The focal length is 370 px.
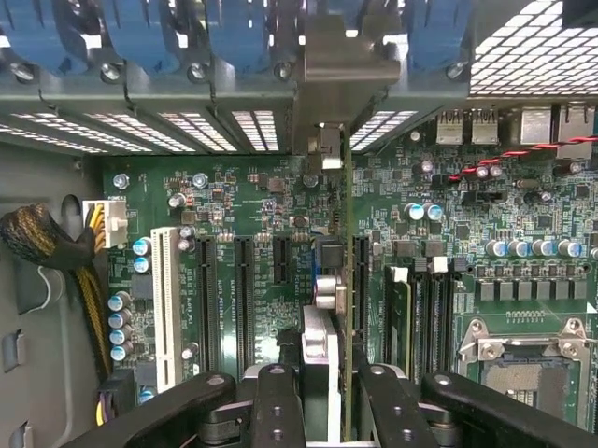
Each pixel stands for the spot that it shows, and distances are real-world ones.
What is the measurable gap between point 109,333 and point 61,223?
64 millimetres

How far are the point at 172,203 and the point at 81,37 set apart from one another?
111mm

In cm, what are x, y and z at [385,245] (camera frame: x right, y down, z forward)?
(4.7, 0.9, 20.0)

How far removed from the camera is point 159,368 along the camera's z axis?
0.620 feet

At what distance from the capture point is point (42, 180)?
0.516ft

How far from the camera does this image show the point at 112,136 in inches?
5.40

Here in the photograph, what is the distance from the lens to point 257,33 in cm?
7.4

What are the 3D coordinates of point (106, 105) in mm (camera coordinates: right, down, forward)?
(-49, -31, 93)

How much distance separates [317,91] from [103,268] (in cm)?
15.8

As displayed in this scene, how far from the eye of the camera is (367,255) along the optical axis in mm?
193

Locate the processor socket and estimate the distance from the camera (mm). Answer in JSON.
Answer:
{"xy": [523, 364], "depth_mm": 204}

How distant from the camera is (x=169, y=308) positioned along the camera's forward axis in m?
0.187

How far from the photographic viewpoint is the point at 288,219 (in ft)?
0.649

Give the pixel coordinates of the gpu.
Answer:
(329, 279)

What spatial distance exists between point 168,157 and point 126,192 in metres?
0.029

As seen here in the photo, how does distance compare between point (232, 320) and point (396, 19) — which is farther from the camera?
point (232, 320)

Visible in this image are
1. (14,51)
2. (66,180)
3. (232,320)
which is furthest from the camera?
(232,320)

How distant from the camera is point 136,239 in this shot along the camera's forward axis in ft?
0.645

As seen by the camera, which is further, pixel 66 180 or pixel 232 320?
pixel 232 320

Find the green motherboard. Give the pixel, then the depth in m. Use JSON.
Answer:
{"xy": [252, 201], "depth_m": 0.197}
